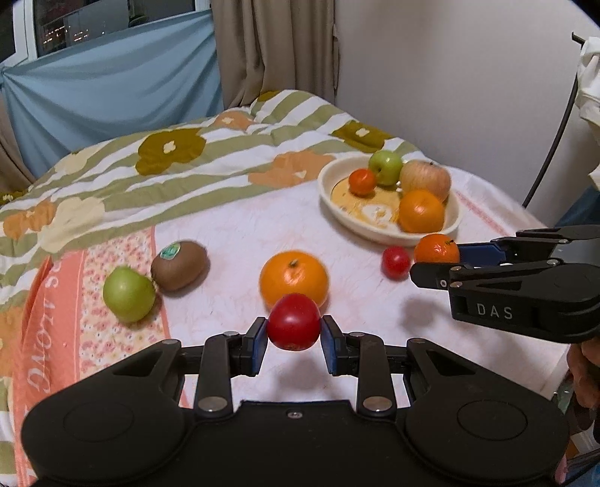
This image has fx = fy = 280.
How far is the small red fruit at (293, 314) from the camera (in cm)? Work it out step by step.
Actual span ≈ 3.1 cm
Edge pixels: (292, 350), (294, 293)
Span in the image = √((294 − 292)² + (350 − 293)²) = 57 px
Depth = focal length × actual span / span in the image = 280 × 3.1 / 57 = 15.2 cm
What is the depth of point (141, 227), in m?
0.628
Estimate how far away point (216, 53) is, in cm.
109.7
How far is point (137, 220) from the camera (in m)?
0.641
